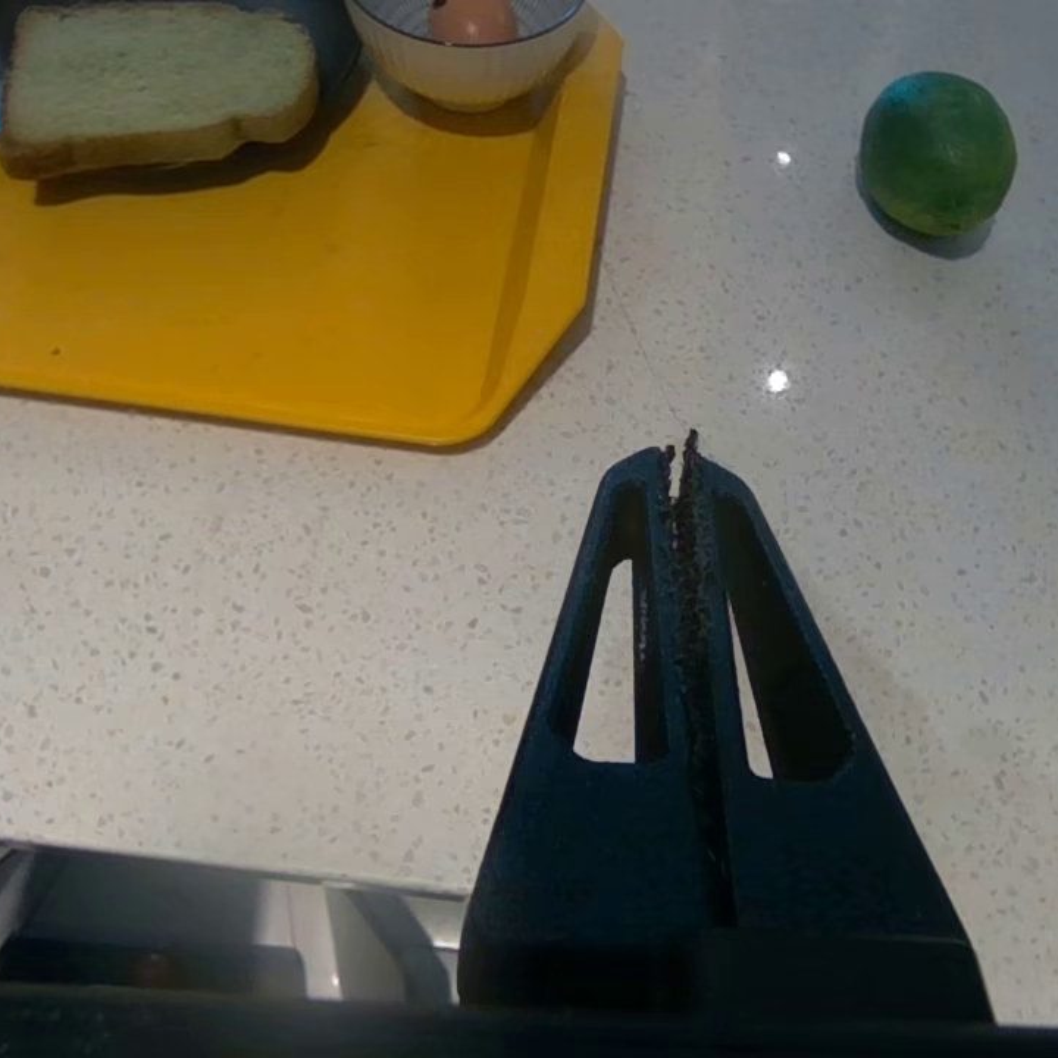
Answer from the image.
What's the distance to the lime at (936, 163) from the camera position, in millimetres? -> approx. 416 millimetres
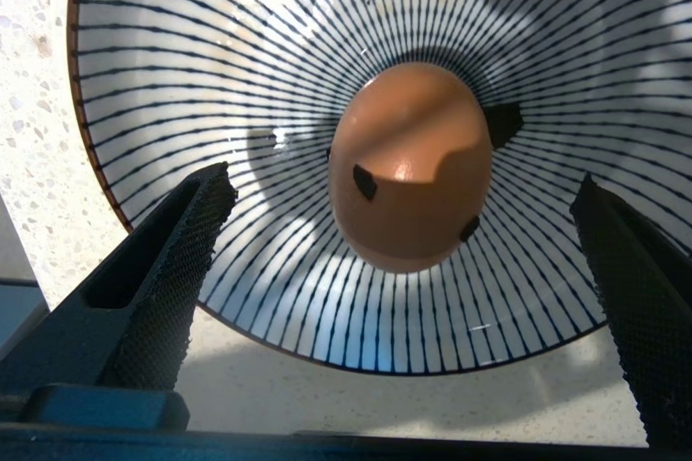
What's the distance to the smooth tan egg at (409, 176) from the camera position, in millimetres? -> approx. 108 millimetres
